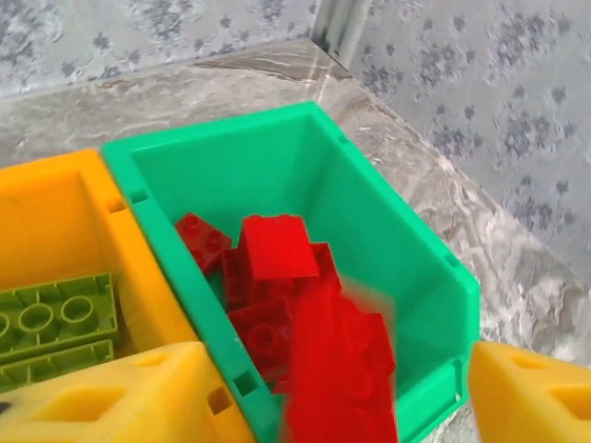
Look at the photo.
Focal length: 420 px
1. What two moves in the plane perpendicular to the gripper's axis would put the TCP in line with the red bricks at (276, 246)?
2.9 cm to the left, 3.2 cm down
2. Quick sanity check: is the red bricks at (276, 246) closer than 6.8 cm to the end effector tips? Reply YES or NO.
NO
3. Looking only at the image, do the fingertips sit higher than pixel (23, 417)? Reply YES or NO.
YES
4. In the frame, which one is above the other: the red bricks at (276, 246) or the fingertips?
the red bricks at (276, 246)
